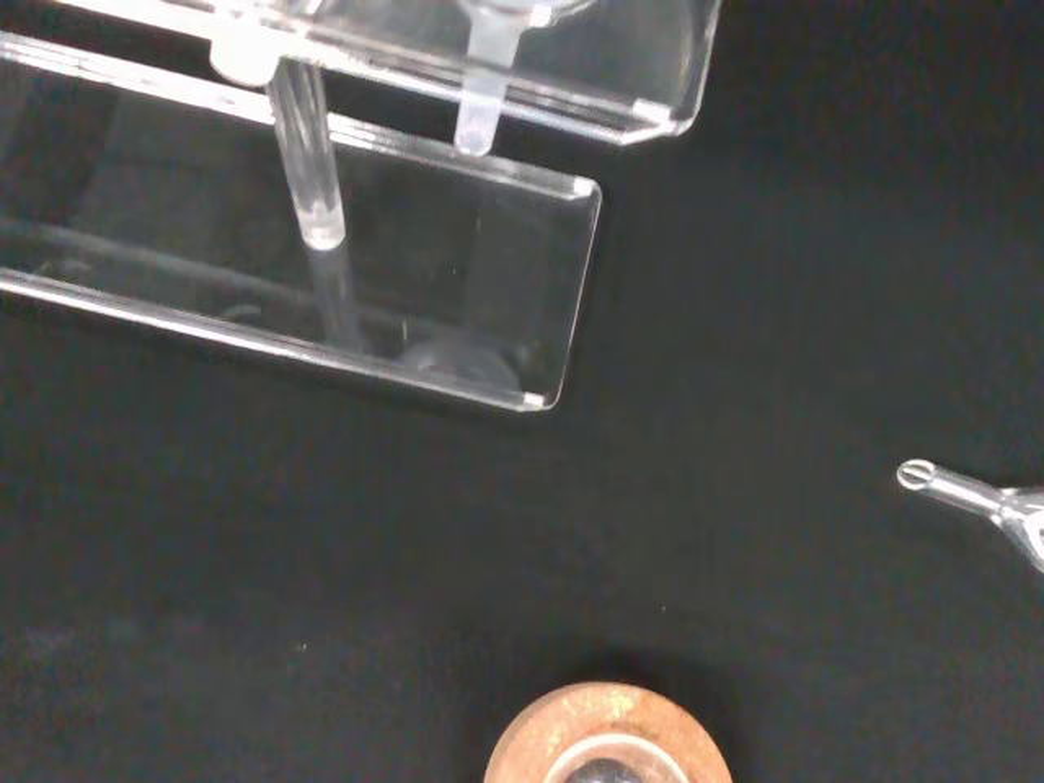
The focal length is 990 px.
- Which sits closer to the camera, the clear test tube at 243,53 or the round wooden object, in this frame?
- the clear test tube
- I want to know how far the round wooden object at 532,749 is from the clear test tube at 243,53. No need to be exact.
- 21 cm
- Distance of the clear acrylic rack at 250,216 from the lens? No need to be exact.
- 38 cm
